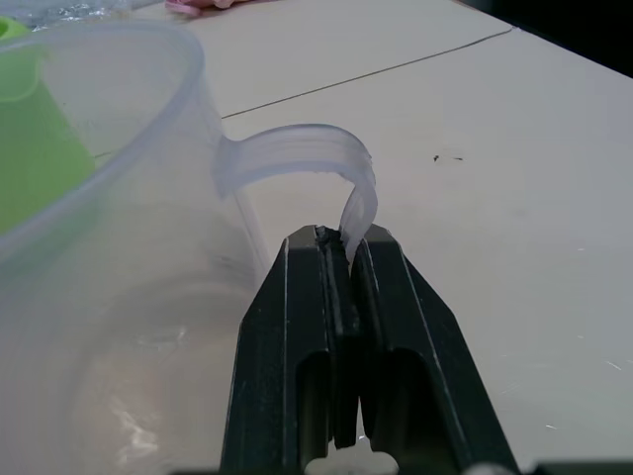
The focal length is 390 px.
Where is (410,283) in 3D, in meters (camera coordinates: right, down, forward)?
(0.016, 0.008, 0.066)

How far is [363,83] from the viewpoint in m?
0.273

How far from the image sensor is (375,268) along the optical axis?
0.220 ft

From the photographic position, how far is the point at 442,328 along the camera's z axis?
62mm

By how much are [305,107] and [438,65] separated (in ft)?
0.333

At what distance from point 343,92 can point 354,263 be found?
0.222 meters

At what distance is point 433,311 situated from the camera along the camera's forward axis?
0.064 metres

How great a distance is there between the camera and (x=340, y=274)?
0.227 ft

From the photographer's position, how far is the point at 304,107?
0.841 feet

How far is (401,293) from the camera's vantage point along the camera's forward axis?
0.064 metres

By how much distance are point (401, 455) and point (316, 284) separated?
0.104 ft

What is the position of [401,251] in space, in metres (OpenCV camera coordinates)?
(0.015, 0.003, 0.072)

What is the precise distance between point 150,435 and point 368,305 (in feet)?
0.331

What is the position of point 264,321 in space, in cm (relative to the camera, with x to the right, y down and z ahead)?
(-0.9, 1.4, 6.3)

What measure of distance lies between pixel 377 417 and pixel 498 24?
33.1 cm

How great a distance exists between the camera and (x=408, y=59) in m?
0.279

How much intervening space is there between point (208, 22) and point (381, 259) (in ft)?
1.472

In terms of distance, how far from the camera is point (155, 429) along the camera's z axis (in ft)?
0.405
